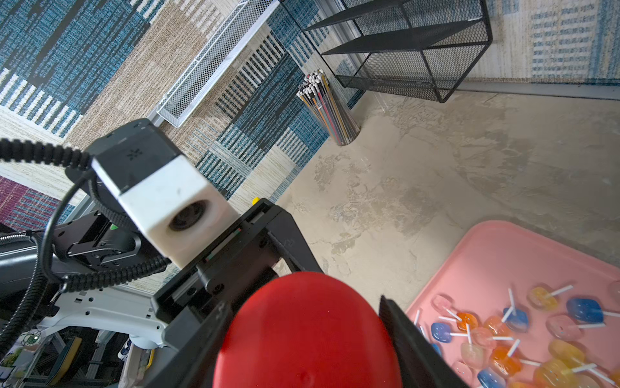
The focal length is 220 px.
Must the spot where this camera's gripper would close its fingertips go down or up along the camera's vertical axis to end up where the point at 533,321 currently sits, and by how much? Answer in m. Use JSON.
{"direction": "down", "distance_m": 0.082}

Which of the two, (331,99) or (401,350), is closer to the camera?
(401,350)

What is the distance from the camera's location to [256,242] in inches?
6.15

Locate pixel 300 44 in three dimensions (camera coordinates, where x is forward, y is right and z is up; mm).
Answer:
(638, -17, 404)

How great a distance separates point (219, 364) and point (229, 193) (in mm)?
700

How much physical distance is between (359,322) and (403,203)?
375 millimetres

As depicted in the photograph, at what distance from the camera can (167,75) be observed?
1.795 ft

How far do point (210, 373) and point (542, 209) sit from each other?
402 mm

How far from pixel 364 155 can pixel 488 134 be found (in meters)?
0.25

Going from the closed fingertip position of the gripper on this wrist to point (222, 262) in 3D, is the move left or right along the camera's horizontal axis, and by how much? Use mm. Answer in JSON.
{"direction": "left", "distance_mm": 57}

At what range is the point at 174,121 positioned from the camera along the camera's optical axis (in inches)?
20.02

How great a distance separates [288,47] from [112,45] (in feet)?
1.37

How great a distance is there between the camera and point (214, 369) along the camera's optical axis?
0.08 m

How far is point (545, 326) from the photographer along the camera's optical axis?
0.761 feet

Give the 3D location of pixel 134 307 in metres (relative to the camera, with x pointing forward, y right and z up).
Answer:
(0.398, -0.315, -0.197)

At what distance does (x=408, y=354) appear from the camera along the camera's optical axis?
0.234 feet

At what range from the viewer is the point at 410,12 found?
461mm

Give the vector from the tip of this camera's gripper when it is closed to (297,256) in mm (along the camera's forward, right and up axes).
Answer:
(54, -7, 9)

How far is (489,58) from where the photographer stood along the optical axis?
1.363 ft

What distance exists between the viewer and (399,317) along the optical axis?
8.1cm

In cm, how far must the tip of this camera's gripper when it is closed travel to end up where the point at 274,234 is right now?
6.9

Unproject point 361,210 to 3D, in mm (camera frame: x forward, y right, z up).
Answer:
(475, 120, -38)

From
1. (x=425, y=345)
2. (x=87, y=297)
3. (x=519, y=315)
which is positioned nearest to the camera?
(x=425, y=345)

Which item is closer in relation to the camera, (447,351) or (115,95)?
(447,351)

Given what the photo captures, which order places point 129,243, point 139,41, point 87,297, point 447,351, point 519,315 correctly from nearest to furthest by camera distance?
1. point 129,243
2. point 519,315
3. point 447,351
4. point 87,297
5. point 139,41

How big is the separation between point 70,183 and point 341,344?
782mm

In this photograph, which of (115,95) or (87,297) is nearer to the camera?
(87,297)
